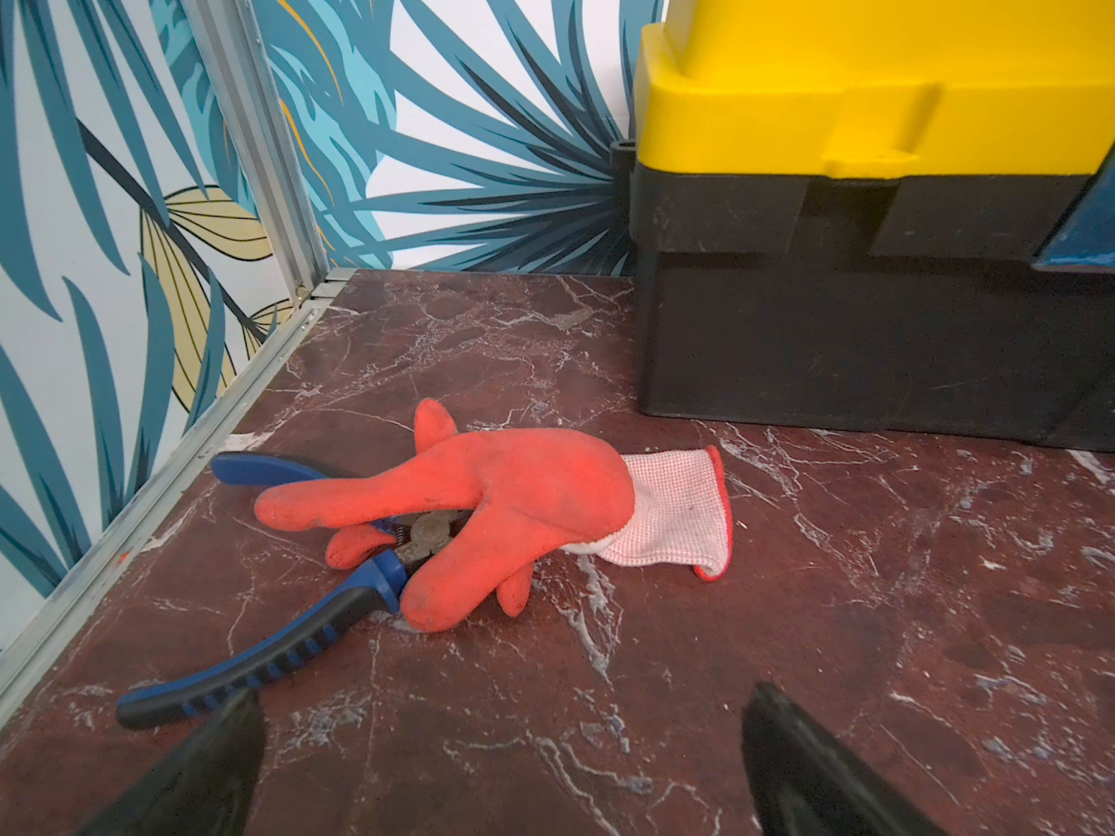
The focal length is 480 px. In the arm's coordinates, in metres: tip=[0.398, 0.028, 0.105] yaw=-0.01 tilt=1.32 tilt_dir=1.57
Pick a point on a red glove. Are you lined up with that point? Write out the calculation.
Red glove: at (544, 483)
Where the gripper would land if lowered straight down: (508, 826)
Error right in the picture ≈ 0.018 m
Error up in the picture ≈ 0.109 m
Picture right, in the arm's axes = (cos(yaw), sin(yaw)) = (cos(-0.01), sin(-0.01)) = (1.000, -0.010)
Picture up, in the arm's axes = (-sin(yaw), cos(yaw)) = (0.010, 1.000)
Move = error right × picture right + error up × picture up = 0.018 × (1.000, -0.010) + 0.109 × (0.010, 1.000) = (0.019, 0.109) m
Target = tip + move = (0.398, 0.028) + (0.019, 0.109) = (0.417, 0.137) m
Distance to move = √(0.019² + 0.109²) = 0.111 m
Lined up (within 0.02 m)? 0.111 ≥ 0.02, so no
